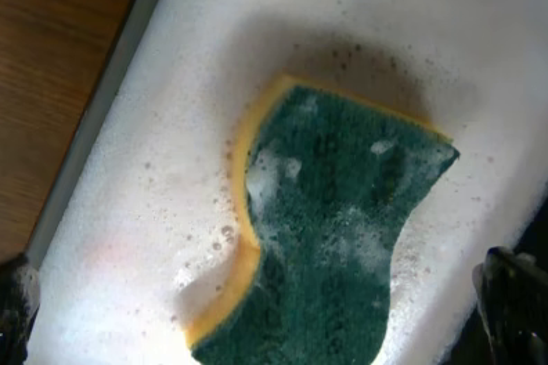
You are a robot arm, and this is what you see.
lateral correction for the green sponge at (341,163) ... right
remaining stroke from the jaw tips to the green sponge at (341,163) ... 0.06 m
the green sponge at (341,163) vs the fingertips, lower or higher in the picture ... higher
